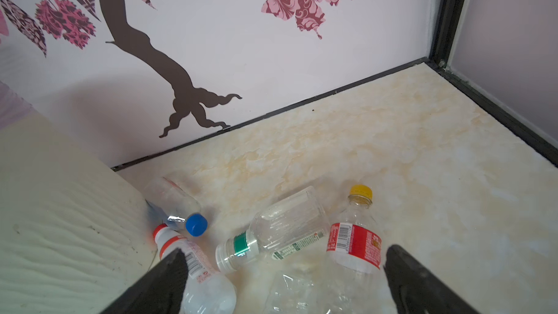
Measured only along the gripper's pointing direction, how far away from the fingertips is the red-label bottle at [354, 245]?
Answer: about 0.091 meters
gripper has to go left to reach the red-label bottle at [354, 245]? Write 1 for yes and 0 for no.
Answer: 0
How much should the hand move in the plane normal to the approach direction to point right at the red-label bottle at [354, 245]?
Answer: right: 0.078 meters and down: 0.111 meters
